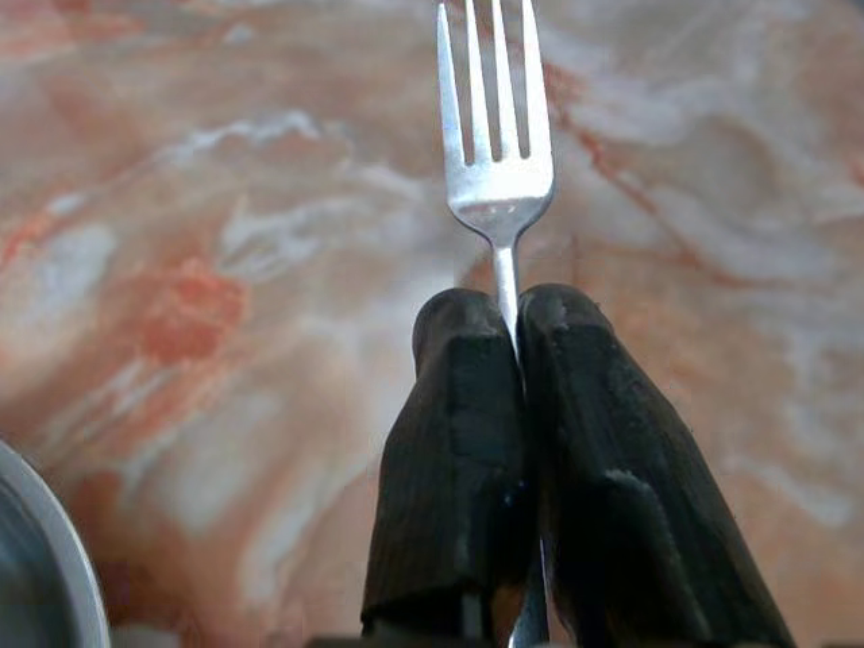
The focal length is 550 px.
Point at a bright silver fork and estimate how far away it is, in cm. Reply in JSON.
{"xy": [496, 196], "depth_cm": 11.4}
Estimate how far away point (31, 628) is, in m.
0.130
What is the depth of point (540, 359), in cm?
7.5
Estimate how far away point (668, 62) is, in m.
0.272
